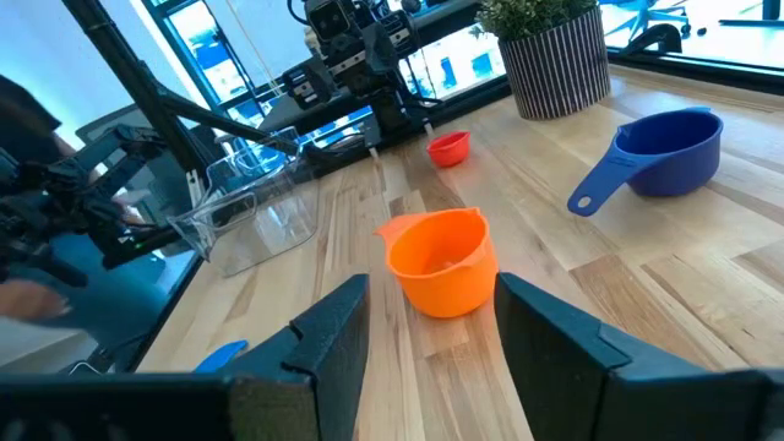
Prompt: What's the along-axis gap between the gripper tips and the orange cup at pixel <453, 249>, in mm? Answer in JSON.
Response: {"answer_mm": 225}

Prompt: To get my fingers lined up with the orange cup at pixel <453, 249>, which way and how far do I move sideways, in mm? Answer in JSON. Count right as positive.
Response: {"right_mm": 36}

